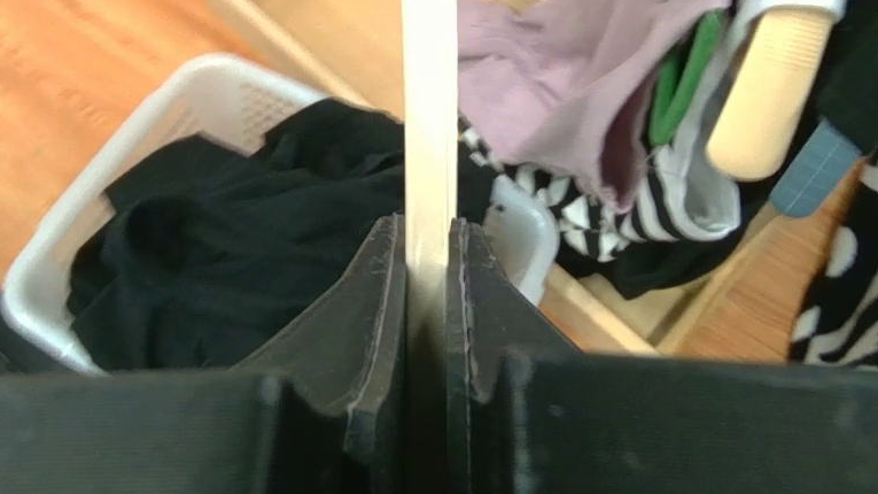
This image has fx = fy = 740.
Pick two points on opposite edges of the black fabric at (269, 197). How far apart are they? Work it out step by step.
Physical size ≈ 27.0 cm
Opposite edges: (85, 346), (376, 112)
Size in the image = sqrt((376 - 85)^2 + (346 - 112)^2) = 373 px
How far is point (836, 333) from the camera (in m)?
0.60
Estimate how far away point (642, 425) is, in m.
0.03
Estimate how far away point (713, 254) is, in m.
0.42
